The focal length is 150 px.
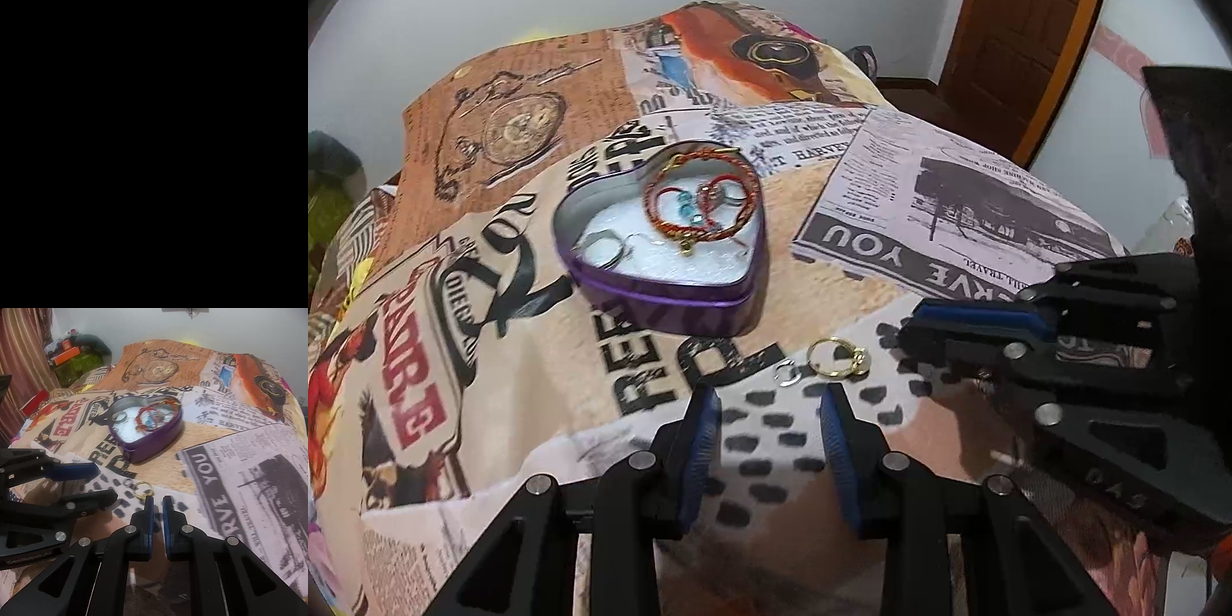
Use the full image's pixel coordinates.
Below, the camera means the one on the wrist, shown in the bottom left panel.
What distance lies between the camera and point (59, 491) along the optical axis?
0.141m

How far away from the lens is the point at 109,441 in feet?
0.631

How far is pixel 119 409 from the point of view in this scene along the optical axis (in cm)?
19.8

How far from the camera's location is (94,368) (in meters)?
1.314

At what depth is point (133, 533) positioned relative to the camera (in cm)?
7.3

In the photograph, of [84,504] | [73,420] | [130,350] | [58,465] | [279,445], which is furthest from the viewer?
[130,350]

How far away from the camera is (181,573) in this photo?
8.7 centimetres

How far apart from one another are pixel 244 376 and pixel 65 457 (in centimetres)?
62.3

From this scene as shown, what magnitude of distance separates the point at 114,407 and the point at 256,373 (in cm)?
58.6

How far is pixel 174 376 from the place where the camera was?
0.417m

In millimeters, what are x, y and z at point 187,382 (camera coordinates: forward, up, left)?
(380, 238, -100)

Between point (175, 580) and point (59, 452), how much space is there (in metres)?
0.238

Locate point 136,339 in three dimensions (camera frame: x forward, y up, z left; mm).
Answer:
(1085, 1239, 175)

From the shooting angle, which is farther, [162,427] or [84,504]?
[162,427]

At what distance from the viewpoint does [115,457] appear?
0.176 meters

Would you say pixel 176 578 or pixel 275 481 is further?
pixel 275 481

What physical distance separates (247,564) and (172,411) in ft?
0.560
